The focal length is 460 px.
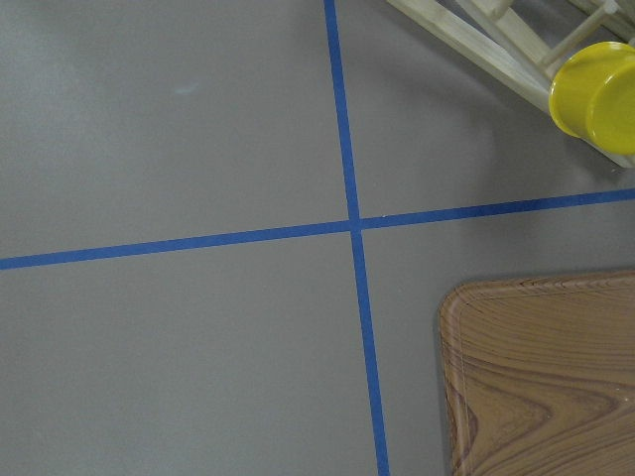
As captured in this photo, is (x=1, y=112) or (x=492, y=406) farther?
(x=1, y=112)

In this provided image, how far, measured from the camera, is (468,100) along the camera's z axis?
422mm

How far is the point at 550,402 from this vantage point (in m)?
0.394

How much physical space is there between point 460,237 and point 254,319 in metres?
0.201

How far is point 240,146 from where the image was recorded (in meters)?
0.422

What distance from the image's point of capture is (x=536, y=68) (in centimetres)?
37.5

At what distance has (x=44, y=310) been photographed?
41.8 cm

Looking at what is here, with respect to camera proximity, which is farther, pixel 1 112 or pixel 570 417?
pixel 1 112

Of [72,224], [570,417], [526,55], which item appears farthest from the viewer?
[72,224]

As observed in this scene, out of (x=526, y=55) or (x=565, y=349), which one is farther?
(x=565, y=349)

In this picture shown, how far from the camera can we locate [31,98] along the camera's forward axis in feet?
1.396

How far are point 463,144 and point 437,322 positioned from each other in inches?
6.46

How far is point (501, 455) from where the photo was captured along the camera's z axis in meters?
0.393

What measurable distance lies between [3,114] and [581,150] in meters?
0.534

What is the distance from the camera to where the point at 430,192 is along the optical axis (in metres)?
0.419

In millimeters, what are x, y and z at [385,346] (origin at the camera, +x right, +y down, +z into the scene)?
(61, 96, 414)

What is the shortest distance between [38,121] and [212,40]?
0.178 metres

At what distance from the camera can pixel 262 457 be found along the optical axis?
41.1cm

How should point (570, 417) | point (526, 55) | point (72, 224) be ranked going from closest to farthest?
point (526, 55) → point (570, 417) → point (72, 224)

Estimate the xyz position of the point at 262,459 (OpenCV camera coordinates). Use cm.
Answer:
(-4.9, 19.6, 41.1)

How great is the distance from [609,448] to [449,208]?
0.246 m

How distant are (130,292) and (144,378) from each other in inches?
3.10

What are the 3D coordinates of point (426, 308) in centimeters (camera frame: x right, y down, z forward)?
(9.8, 6.2, 41.4)
